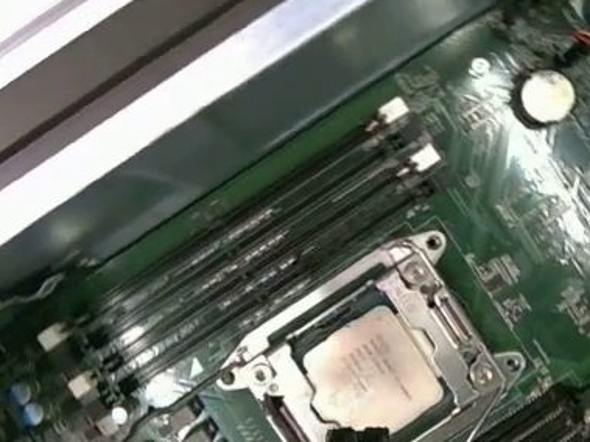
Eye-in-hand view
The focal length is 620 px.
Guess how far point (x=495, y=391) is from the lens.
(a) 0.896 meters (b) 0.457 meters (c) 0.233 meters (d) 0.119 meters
c
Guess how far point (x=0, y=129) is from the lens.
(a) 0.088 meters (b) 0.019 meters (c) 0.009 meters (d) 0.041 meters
a
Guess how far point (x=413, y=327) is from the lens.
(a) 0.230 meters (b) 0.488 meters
a
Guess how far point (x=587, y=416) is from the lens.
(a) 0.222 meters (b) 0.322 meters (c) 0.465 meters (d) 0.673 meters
a
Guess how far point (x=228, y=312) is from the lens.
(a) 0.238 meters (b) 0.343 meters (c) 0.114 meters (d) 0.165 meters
a
